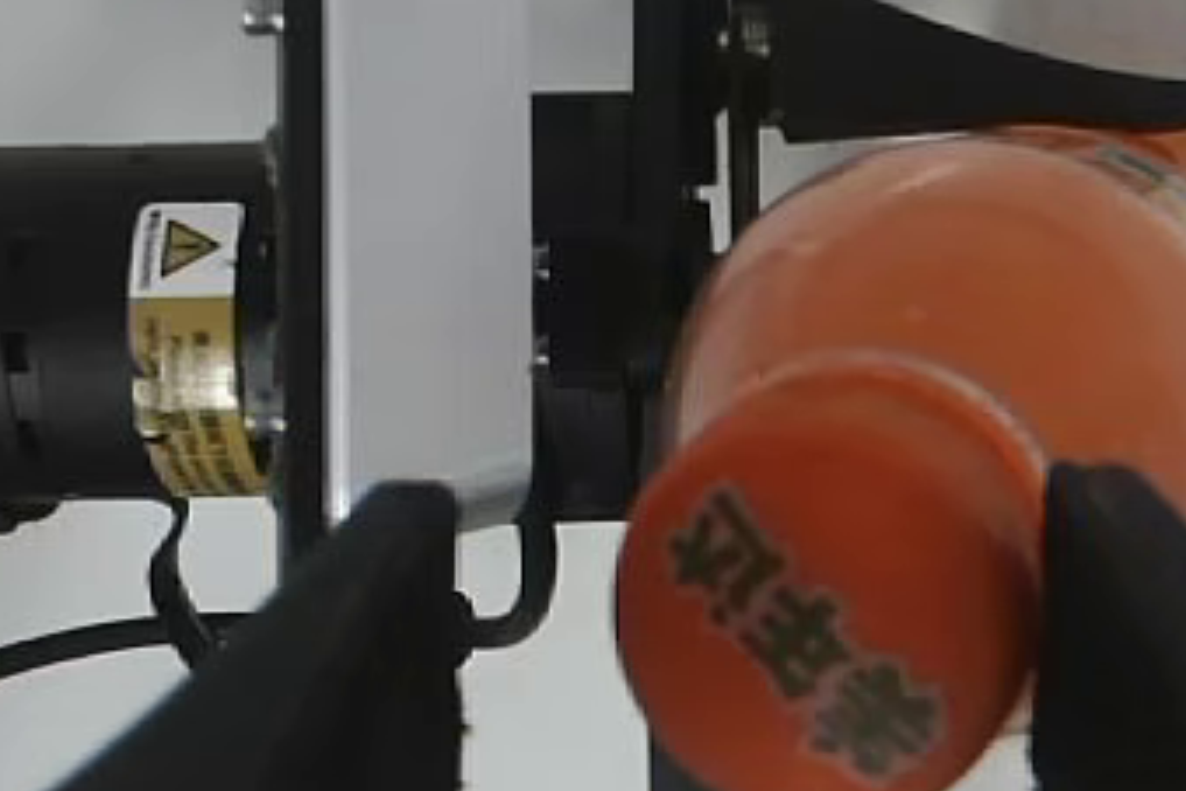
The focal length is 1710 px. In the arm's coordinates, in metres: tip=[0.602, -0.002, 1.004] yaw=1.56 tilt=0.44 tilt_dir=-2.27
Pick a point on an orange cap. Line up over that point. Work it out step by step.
Orange cap: pixel (834, 551)
Spot straight below the gripper: (751, 605)
Error right in the picture ~ 0.007 m
Error up in the picture ~ 0.006 m
Picture right, in the arm's axes = (cos(yaw), sin(yaw)) = (cos(1.56), sin(1.56)) = (0.011, 1.000)
Picture up, in the arm's axes = (-sin(yaw), cos(yaw)) = (-1.000, 0.011)
Move = error right * picture right + error up * picture up = 0.007 * (0.011, 1.000) + 0.006 * (-1.000, 0.011) = (-0.006, 0.007) m
Target = tip + move = (0.602, -0.002) + (-0.006, 0.007) = (0.596, 0.005) m
Distance to move = sqrt((-0.006)**2 + 0.007**2) = 0.009 m
Already lined up (within 0.02 m)? 0.009 < 0.02, so yes
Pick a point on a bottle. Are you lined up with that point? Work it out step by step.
Bottle: pixel (963, 313)
Spot straight below the gripper: (751, 605)
Error right in the picture ~ 0.008 m
Error up in the picture ~ 0.015 m
Picture right, in the arm's axes = (cos(yaw), sin(yaw)) = (cos(1.56), sin(1.56)) = (0.011, 1.000)
Picture up, in the arm's axes = (-sin(yaw), cos(yaw)) = (-1.000, 0.011)
Move = error right * picture right + error up * picture up = 0.008 * (0.011, 1.000) + 0.015 * (-1.000, 0.011) = (-0.015, 0.008) m
Target = tip + move = (0.602, -0.002) + (-0.015, 0.008) = (0.587, 0.006) m
Distance to move = sqrt((-0.015)**2 + 0.008**2) = 0.017 m
Lined up (within 0.02 m)? 0.017 < 0.02, so yes
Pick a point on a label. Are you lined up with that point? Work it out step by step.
Label: pixel (187, 411)
Spot straight below the gripper: (751, 605)
Error right in the picture ~ -0.116 m
Error up in the picture ~ -0.016 m (measured parallel to the ground, though from here the point appears above the landing spot)
Picture right, in the arm's axes = (cos(yaw), sin(yaw)) = (cos(1.56), sin(1.56)) = (0.011, 1.000)
Picture up, in the arm's axes = (-sin(yaw), cos(yaw)) = (-1.000, 0.011)
Move = error right * picture right + error up * picture up = -0.116 * (0.011, 1.000) + (-0.016) * (-1.000, 0.011) = (0.015, -0.116) m
Target = tip + move = (0.602, -0.002) + (0.015, -0.116) = (0.617, -0.118) m
Distance to move = sqrt(0.015**2 + (-0.116)**2) = 0.117 m
Lined up (within 0.02 m)? 0.117 >= 0.02, so no
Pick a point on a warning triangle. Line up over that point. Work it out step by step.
Warning triangle: pixel (187, 243)
Spot straight below the gripper: (751, 605)
Error right in the picture ~ -0.116 m
Error up in the picture ~ 0.007 m
Picture right, in the arm's axes = (cos(yaw), sin(yaw)) = (cos(1.56), sin(1.56)) = (0.011, 1.000)
Picture up, in the arm's axes = (-sin(yaw), cos(yaw)) = (-1.000, 0.011)
Move = error right * picture right + error up * picture up = -0.116 * (0.011, 1.000) + 0.007 * (-1.000, 0.011) = (-0.008, -0.116) m
Target = tip + move = (0.602, -0.002) + (-0.008, -0.116) = (0.594, -0.118) m
Distance to move = sqrt((-0.008)**2 + (-0.116)**2) = 0.116 m
Already lined up (within 0.02 m)? 0.116 >= 0.02, so no
